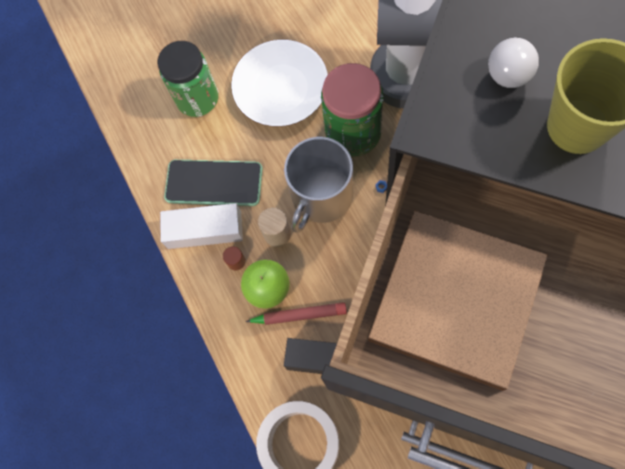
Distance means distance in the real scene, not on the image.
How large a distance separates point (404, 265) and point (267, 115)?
45.0 cm

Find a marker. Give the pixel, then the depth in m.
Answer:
(300, 314), 0.956 m

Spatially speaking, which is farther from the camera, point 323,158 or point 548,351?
point 323,158

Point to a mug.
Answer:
[319,179]

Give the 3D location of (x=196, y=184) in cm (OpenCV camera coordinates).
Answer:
(-17.2, -7.4, 103.4)

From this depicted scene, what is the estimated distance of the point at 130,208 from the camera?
6.548 ft

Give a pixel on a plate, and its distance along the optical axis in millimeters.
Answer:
(279, 82), 1080 millimeters

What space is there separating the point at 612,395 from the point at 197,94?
2.216 feet

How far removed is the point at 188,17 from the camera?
113.2 cm

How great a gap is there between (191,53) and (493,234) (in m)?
0.510

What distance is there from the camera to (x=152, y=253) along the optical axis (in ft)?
6.399

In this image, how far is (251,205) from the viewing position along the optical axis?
102.0 cm

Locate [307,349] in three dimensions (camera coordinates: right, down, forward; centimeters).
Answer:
(-0.7, 15.0, 90.7)

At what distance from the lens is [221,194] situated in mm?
1027

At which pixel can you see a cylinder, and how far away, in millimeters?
(274, 227), 950 millimeters

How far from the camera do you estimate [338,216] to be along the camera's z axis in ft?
3.283

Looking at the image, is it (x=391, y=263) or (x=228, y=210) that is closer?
(x=391, y=263)

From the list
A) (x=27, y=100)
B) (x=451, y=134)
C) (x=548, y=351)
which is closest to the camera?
(x=451, y=134)

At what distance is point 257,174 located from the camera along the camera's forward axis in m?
1.032

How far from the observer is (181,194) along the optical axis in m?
1.031

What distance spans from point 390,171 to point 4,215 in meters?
1.658
